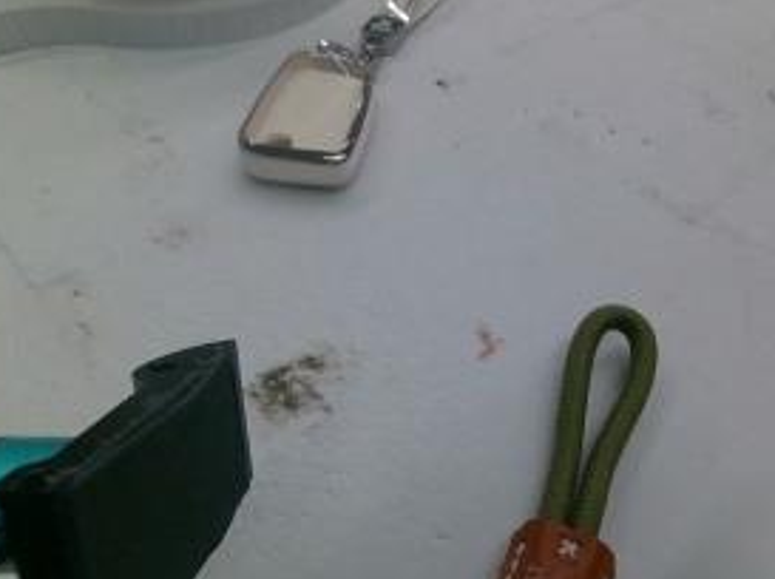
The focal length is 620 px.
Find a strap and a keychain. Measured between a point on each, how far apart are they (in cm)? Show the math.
Strap: at (574, 509), depth ≈ 14.2 cm
Keychain: at (302, 137), depth ≈ 20.9 cm
Offset in the image plane ≈ 13.5 cm
Depth offset = 20.9 − 14.2 = 6.7 cm
Straight-line distance = √(offset in the image plane² + depth offset²) = √(13.5² + 6.7²) = 15.1 cm
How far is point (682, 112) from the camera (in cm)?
25.6
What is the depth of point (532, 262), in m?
0.198
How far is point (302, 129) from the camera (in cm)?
21.1
